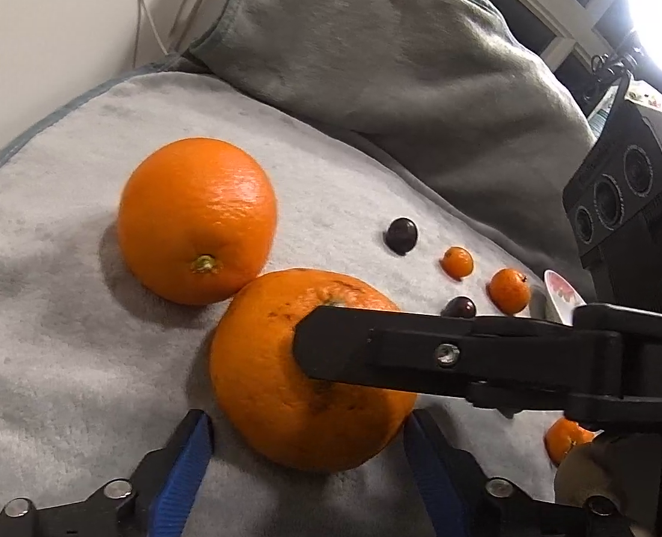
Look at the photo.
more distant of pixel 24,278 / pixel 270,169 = pixel 270,169
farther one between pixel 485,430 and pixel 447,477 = pixel 485,430
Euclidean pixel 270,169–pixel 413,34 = 20.0 cm
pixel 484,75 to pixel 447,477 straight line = 36.0 cm
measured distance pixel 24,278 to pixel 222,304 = 8.4 cm
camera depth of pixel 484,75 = 30.9 cm
